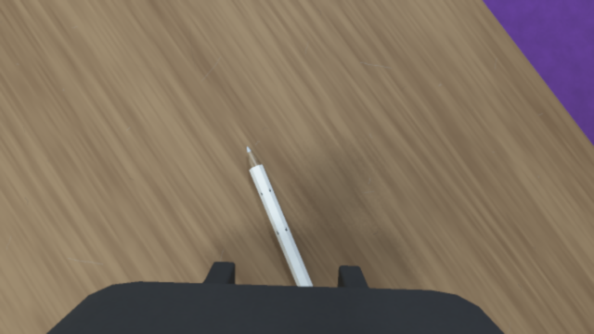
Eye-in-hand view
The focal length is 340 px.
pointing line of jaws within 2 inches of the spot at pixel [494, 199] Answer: no
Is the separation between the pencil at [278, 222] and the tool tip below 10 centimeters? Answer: yes
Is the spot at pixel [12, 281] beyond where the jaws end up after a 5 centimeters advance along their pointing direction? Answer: yes
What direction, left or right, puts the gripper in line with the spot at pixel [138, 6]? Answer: Easy: left.
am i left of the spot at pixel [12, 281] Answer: no
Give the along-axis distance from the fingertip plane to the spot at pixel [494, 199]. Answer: Looks like 8.9 centimeters.
